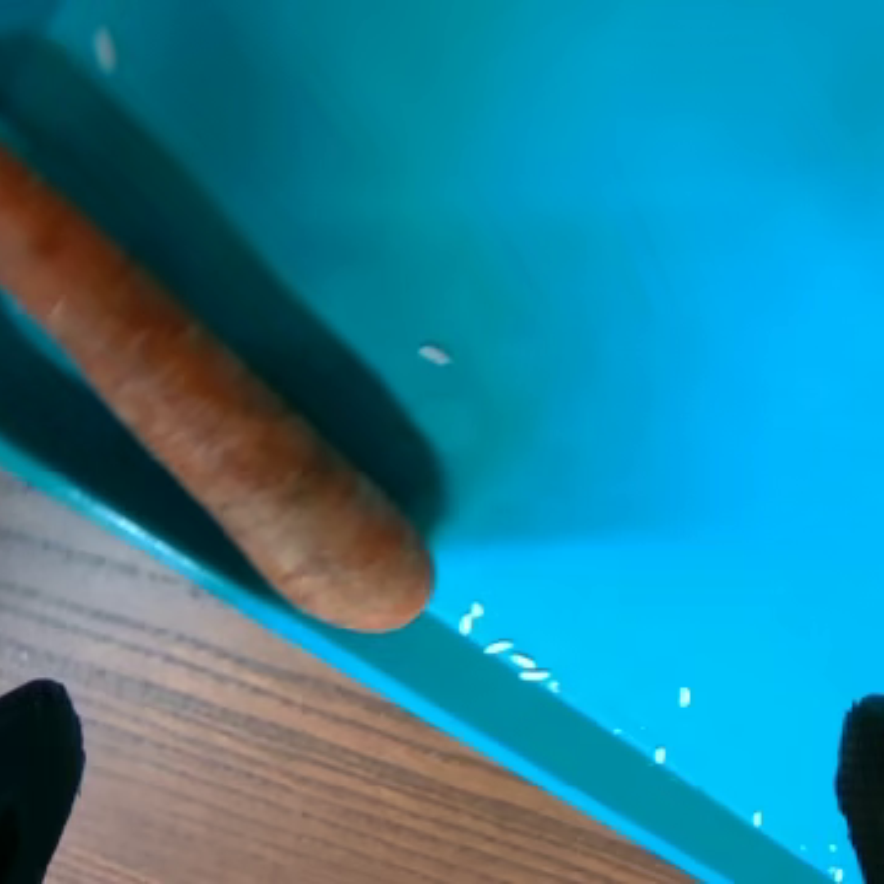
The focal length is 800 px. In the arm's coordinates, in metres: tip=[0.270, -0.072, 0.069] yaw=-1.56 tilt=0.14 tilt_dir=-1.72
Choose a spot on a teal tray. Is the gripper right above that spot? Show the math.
Teal tray: pixel (740, 283)
Spot straight below the gripper: (405, 435)
Gap right in the picture: about 0.066 m
Gap up in the picture: about 0.030 m
Picture right, in the arm's axes = (cos(yaw), sin(yaw)) = (cos(-1.56), sin(-1.56)) = (0.011, -1.000)
Picture up, in the arm's axes = (-sin(yaw), cos(yaw)) = (1.000, 0.011)
Move = gap right * picture right + gap up * picture up = 0.066 * (0.011, -1.000) + 0.030 * (1.000, 0.011) = (0.031, -0.066) m
Goal = tip + move = (0.270, -0.072) + (0.031, -0.066) = (0.301, -0.138) m
Length of the move = sqrt(0.031^2 + (-0.066)^2) = 0.073 m
Lined up (within 0.02 m)? 0.073 >= 0.02, so no
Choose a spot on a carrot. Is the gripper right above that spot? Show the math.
Carrot: pixel (325, 538)
Spot straight below the gripper: (405, 435)
Gap right in the picture: about -0.016 m
Gap up in the picture: about -0.007 m
Picture right, in the arm's axes = (cos(yaw), sin(yaw)) = (cos(-1.56), sin(-1.56)) = (0.011, -1.000)
Picture up, in the arm's axes = (-sin(yaw), cos(yaw)) = (1.000, 0.011)
Move = gap right * picture right + gap up * picture up = -0.016 * (0.011, -1.000) + (-0.007) * (1.000, 0.011) = (-0.007, 0.016) m
Goal = tip + move = (0.270, -0.072) + (-0.007, 0.016) = (0.263, -0.056) m
Length of the move = sqrt((-0.007)^2 + 0.016^2) = 0.017 m
Lined up (within 0.02 m)? 0.017 < 0.02, so yes
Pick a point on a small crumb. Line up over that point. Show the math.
Small crumb: pixel (101, 35)
Spot straight below the gripper: (405, 435)
Gap right in the picture: about -0.045 m
Gap up in the picture: about 0.072 m
Picture right, in the arm's axes = (cos(yaw), sin(yaw)) = (cos(-1.56), sin(-1.56)) = (0.011, -1.000)
Picture up, in the arm's axes = (-sin(yaw), cos(yaw)) = (1.000, 0.011)
Move = gap right * picture right + gap up * picture up = -0.045 * (0.011, -1.000) + 0.072 * (1.000, 0.011) = (0.072, 0.046) m
Goal = tip + move = (0.270, -0.072) + (0.072, 0.046) = (0.342, -0.026) m
Length of the move = sqrt(0.072^2 + 0.046^2) = 0.085 m
Already lined up (within 0.02 m)? 0.085 >= 0.02, so no
